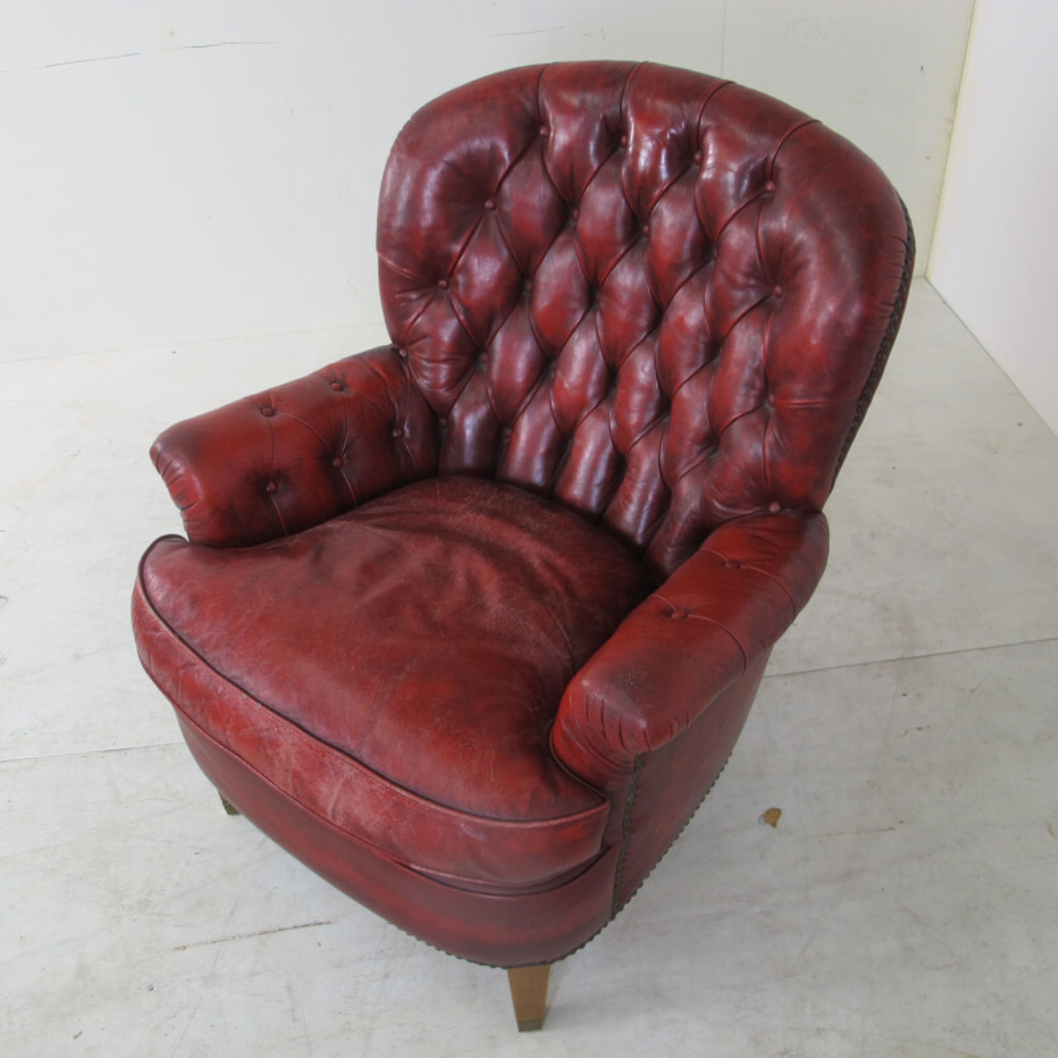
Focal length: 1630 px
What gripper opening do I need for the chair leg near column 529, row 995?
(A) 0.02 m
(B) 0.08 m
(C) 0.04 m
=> C
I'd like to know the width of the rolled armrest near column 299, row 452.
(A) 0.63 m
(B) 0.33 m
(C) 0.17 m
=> C
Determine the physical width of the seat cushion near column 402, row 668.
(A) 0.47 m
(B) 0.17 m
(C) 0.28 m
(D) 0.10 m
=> A
